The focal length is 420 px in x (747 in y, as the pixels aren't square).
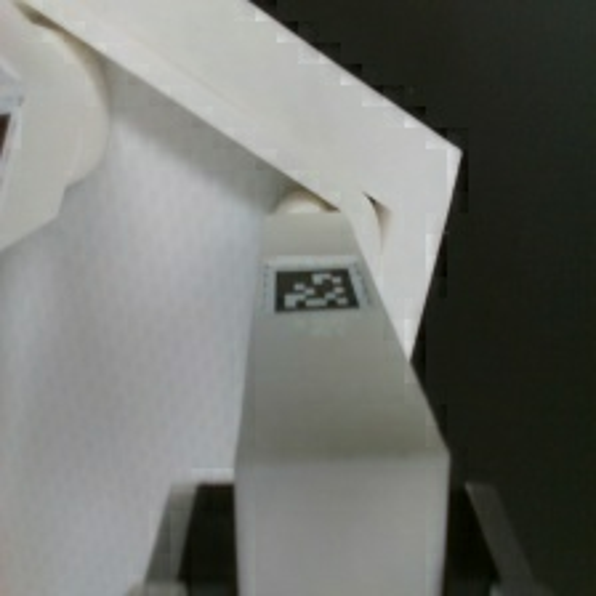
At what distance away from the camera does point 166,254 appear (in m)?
0.186

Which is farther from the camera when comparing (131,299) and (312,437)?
(131,299)

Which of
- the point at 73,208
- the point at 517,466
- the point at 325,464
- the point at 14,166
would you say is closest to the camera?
the point at 325,464

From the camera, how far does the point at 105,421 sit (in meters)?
0.196

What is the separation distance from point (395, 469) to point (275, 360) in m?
0.028

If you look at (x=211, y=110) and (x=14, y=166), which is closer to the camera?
(x=14, y=166)

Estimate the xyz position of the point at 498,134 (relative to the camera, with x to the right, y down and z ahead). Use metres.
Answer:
(0.086, -0.039, 0.185)

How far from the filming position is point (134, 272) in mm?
186

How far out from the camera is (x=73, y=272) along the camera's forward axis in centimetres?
18.5

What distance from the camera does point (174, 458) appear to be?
0.658ft

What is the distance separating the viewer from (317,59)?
0.152 meters

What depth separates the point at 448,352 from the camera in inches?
7.83

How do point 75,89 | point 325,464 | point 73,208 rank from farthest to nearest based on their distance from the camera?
point 73,208 > point 75,89 > point 325,464

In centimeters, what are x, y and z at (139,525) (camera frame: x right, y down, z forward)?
(-7.9, 6.3, 20.5)

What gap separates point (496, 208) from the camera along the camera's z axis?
19.0 cm

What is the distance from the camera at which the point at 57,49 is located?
0.478 feet

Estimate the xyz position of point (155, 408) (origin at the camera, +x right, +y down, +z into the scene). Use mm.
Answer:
(-68, 30, 197)

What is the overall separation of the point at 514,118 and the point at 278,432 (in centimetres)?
16.1

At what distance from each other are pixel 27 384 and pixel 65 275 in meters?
0.035

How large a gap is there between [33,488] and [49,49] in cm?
12.2

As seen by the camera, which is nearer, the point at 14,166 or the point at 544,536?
the point at 14,166

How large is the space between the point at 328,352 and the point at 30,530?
0.190 metres

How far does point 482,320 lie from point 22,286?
208 mm
